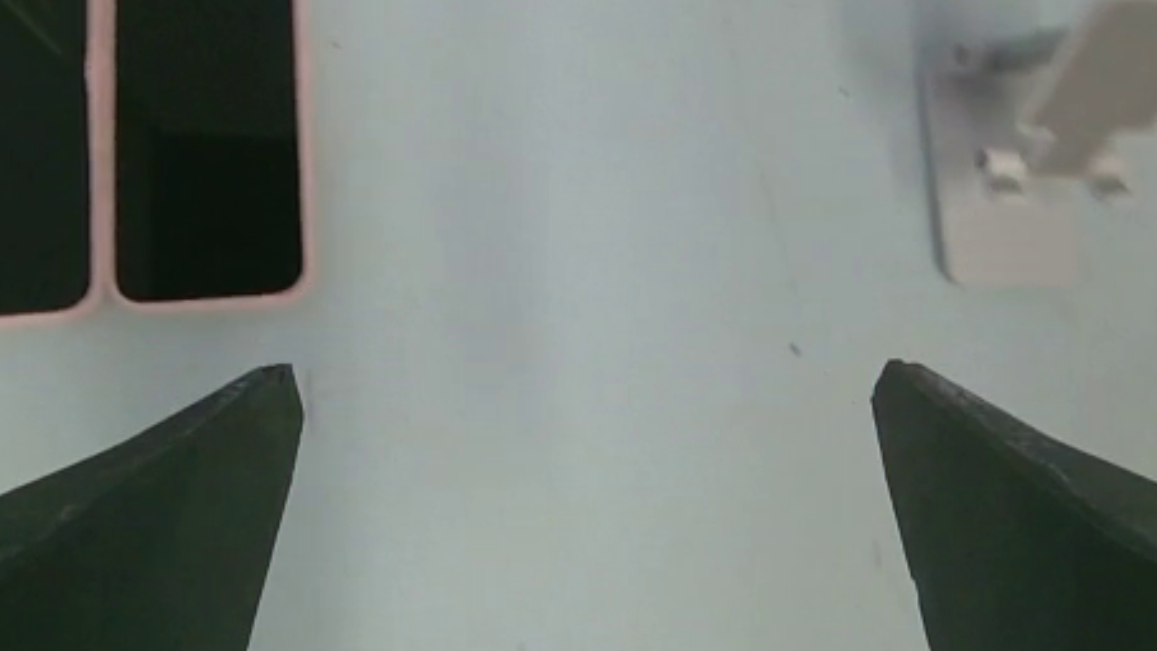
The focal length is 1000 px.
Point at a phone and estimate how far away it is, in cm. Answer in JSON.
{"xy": [212, 214], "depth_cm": 37.2}
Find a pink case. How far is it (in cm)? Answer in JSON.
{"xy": [105, 253], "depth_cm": 36.2}
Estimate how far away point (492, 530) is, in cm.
38.3
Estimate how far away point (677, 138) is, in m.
0.429
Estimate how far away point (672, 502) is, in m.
0.400
